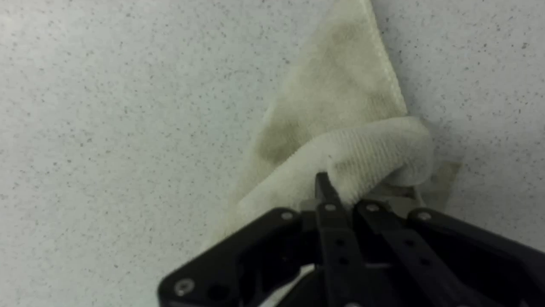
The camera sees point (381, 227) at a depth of 11.1 centimetres.
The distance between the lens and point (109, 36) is 18.7 centimetres.
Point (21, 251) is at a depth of 22.0 centimetres.
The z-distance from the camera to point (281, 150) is 19.6 centimetres.
